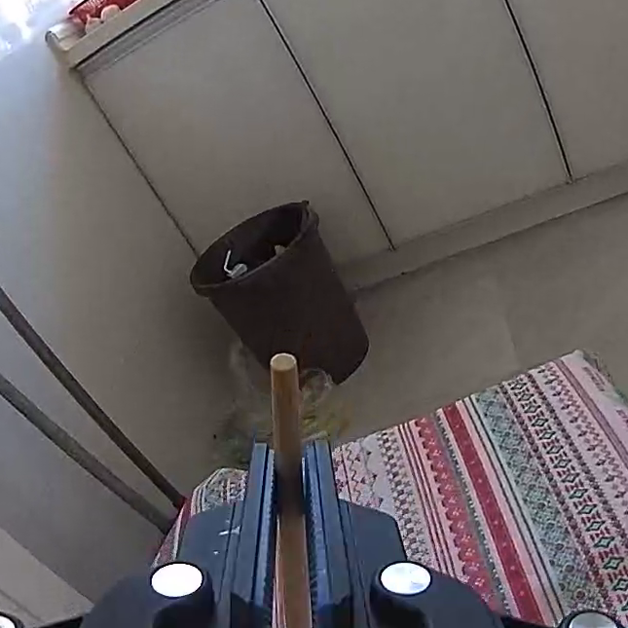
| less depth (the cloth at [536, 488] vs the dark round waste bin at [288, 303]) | the cloth |
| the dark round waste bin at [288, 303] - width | 21.5cm |
